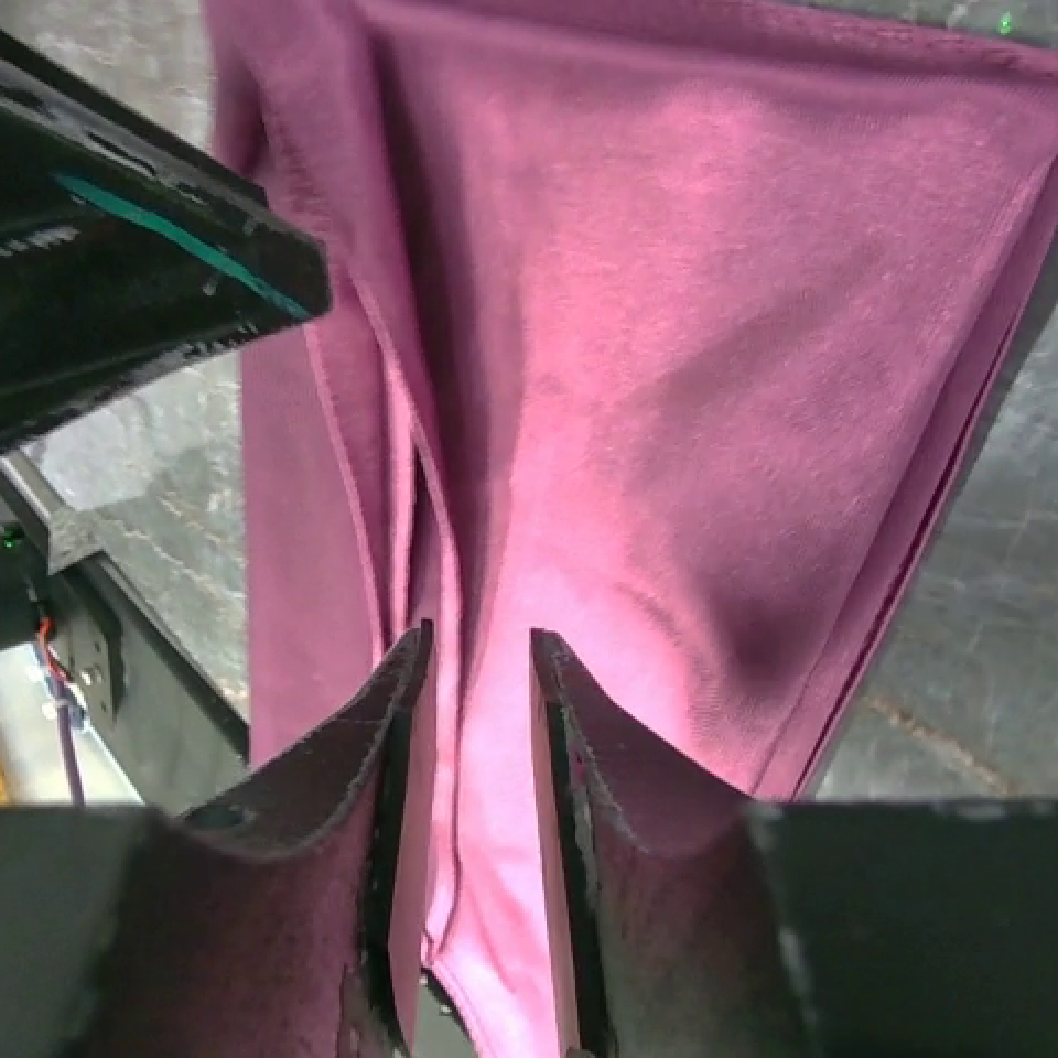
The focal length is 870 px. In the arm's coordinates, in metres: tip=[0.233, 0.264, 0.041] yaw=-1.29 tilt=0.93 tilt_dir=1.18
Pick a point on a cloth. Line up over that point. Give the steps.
Cloth: pixel (686, 265)
Going straight down, the gripper lands at: (598, 599)
Gap right in the picture ≈ 0.017 m
Gap up in the picture ≈ 0.063 m
Picture right, in the arm's axes = (cos(yaw), sin(yaw)) = (cos(-1.29), sin(-1.29)) = (0.277, -0.961)
Picture up, in the arm's axes = (-sin(yaw), cos(yaw)) = (0.961, 0.277)
Move = gap right × picture right + gap up × picture up = 0.017 × (0.277, -0.961) + 0.063 × (0.961, 0.277) = (0.065, 0.001) m
New position = tip + move = (0.233, 0.264) + (0.065, 0.001) = (0.298, 0.265) m
Distance to move = √(0.065² + 0.001²) = 0.065 m
Lined up before moving (within 0.02 m)? 0.065 ≥ 0.02, so no
